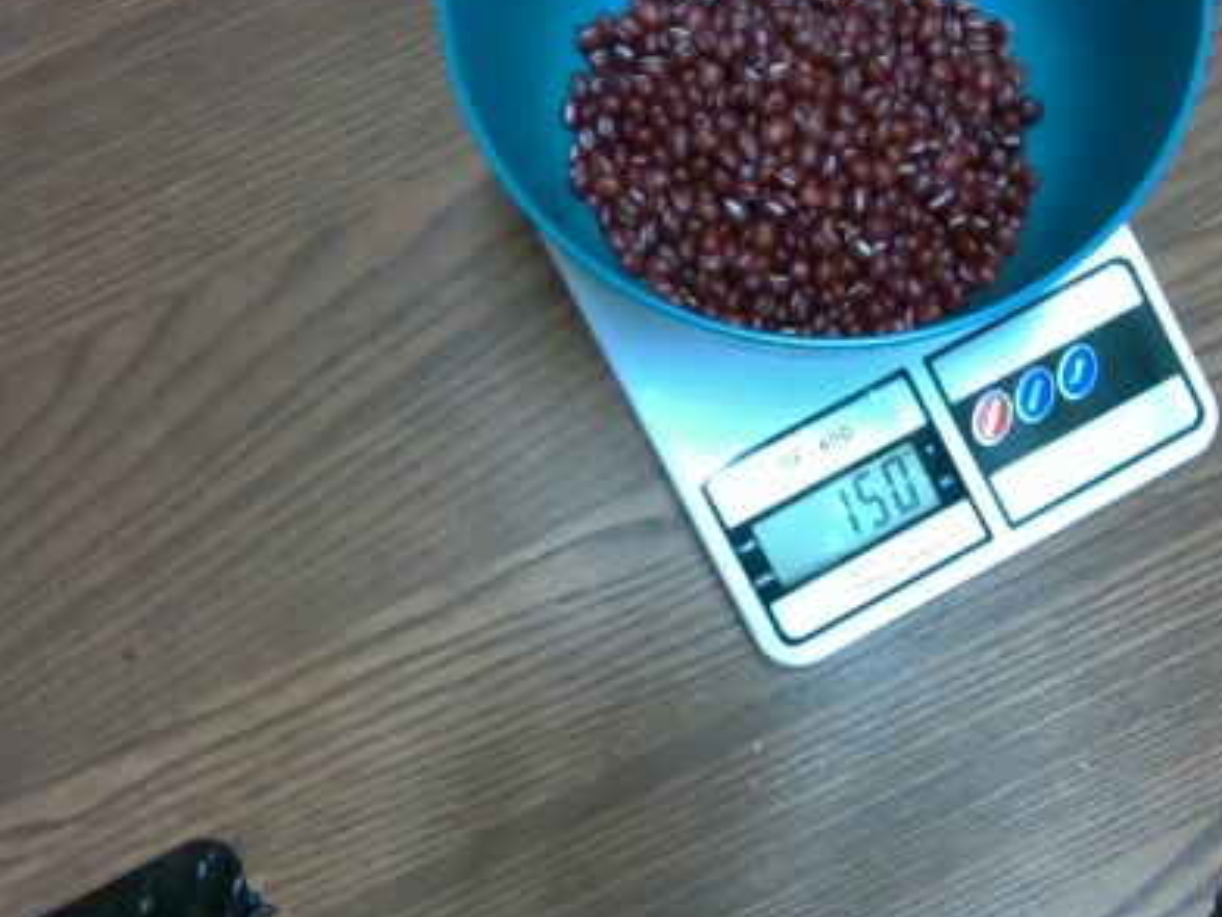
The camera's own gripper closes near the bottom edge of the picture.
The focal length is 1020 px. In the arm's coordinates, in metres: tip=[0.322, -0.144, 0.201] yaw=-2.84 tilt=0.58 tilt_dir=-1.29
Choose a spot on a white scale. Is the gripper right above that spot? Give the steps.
White scale: pixel (880, 466)
Going straight down, the gripper lands at: (736, 744)
Offset right in the picture ≈ 0.041 m
Offset up in the picture ≈ 0.081 m
Picture right, in the arm's axes = (cos(yaw), sin(yaw)) = (cos(-2.84), sin(-2.84)) = (-0.955, -0.297)
Picture up, in the arm's axes = (-sin(yaw), cos(yaw)) = (0.297, -0.955)
Move = offset right * picture right + offset up * picture up = 0.041 * (-0.955, -0.297) + 0.081 * (0.297, -0.955) = (-0.015, -0.090) m
New position = tip + move = (0.322, -0.144) + (-0.015, -0.090) = (0.307, -0.234) m
Distance to move = sqrt((-0.015)^2 + (-0.090)^2) = 0.091 m
Lined up (within 0.02 m)? 0.091 >= 0.02, so no
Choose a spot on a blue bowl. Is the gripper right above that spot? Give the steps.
Blue bowl: pixel (1114, 38)
Going straight down, the gripper lands at: (736, 744)
Offset right in the picture ≈ 0.091 m
Offset up in the picture ≈ 0.176 m
Picture right, in the arm's axes = (cos(yaw), sin(yaw)) = (cos(-2.84), sin(-2.84)) = (-0.955, -0.297)
Picture up, in the arm's axes = (-sin(yaw), cos(yaw)) = (0.297, -0.955)
Move = offset right * picture right + offset up * picture up = 0.091 * (-0.955, -0.297) + 0.176 * (0.297, -0.955) = (-0.035, -0.195) m
New position = tip + move = (0.322, -0.144) + (-0.035, -0.195) = (0.287, -0.339) m
Distance to move = sqrt((-0.035)^2 + (-0.195)^2) = 0.198 m
Lined up (within 0.02 m)? 0.198 >= 0.02, so no
